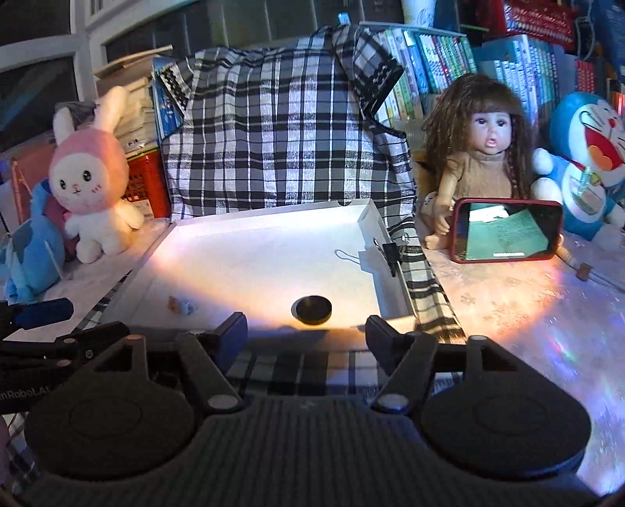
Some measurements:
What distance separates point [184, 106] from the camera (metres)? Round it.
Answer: 0.42
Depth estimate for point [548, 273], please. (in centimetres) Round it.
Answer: 27
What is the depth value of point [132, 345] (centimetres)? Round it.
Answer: 8
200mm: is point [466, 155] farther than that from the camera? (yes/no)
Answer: yes
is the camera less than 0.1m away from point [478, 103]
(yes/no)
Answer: no
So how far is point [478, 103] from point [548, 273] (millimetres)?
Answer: 227
